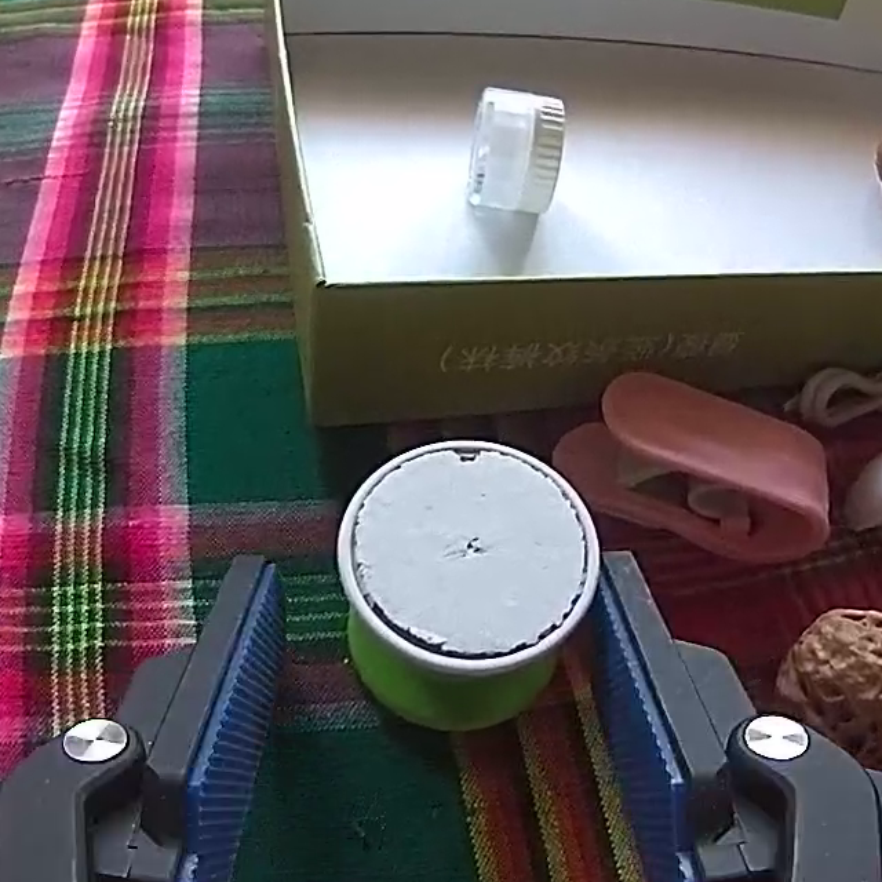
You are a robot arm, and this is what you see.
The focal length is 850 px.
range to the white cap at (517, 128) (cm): 17.7
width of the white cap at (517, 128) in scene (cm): 2.0
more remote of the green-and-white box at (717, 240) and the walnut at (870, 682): green-and-white box
